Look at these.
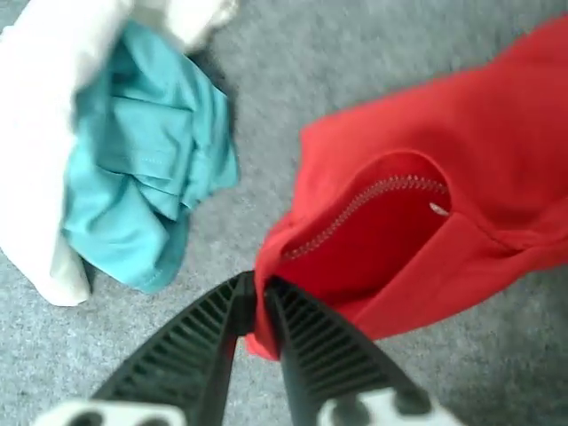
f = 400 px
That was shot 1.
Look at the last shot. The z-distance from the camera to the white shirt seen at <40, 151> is 9 inches.
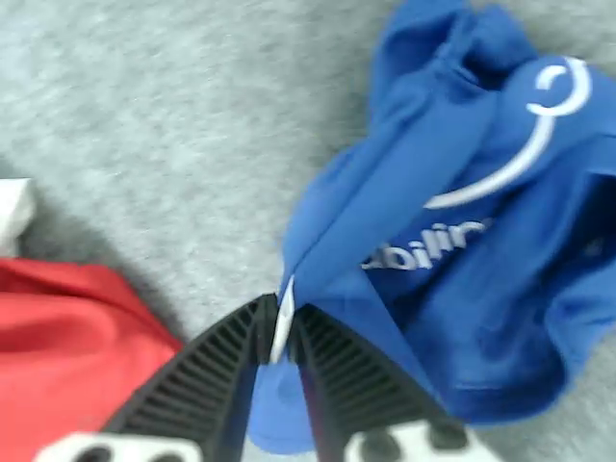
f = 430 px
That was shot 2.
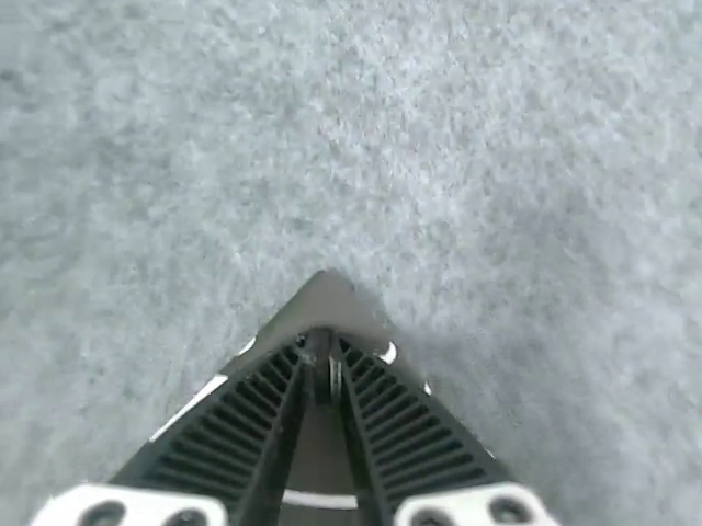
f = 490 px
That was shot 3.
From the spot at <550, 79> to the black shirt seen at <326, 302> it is 4 inches.
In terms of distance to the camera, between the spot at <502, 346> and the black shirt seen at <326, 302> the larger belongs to the spot at <502, 346>.
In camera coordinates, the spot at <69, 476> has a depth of 5 inches.
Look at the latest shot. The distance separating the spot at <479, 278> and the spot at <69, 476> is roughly 5 inches.
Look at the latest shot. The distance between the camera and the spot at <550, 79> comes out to 6 inches.
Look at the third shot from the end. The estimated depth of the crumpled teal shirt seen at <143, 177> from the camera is 10 inches.
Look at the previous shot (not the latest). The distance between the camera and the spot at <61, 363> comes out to 8 inches.
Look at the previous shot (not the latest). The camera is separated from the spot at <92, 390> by 9 inches.
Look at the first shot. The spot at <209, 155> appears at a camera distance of 10 inches.
